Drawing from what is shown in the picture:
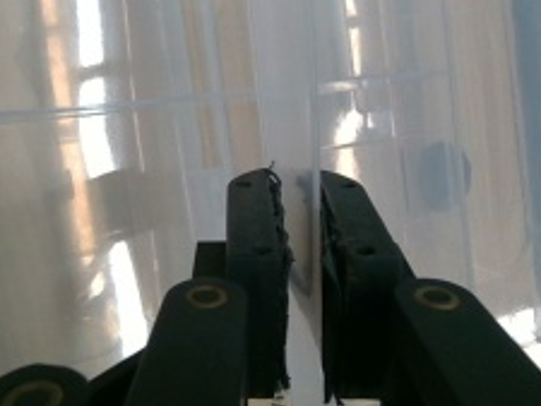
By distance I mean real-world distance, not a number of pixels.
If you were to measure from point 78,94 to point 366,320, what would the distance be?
21.7cm

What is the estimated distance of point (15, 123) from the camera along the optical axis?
0.242 metres

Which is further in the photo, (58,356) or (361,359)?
(58,356)

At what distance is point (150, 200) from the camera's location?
10.80 inches

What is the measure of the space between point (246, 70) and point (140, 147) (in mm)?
76

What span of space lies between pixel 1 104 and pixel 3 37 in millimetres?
32

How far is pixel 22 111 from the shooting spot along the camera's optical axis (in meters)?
0.243

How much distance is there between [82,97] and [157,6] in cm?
6.3

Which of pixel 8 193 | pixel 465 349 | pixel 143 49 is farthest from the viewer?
pixel 143 49

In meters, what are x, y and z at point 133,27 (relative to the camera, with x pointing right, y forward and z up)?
(-0.071, 0.265, 0.091)

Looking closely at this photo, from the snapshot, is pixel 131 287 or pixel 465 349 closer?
pixel 465 349

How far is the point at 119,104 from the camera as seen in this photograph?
264mm

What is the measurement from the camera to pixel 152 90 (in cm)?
27.1

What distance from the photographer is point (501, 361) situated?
6.3 centimetres

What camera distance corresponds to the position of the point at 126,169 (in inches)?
10.53

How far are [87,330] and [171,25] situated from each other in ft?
0.542

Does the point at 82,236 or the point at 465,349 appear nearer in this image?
the point at 465,349

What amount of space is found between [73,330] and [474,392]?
240 mm

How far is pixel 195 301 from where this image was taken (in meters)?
0.074

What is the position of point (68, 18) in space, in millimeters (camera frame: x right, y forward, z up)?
(-100, 249, 92)

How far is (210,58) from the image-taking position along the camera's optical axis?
28.5 cm

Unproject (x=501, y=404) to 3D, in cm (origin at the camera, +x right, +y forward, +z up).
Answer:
(2.4, 5.7, -2.1)

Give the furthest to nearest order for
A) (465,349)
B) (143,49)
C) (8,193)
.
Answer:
(143,49) → (8,193) → (465,349)
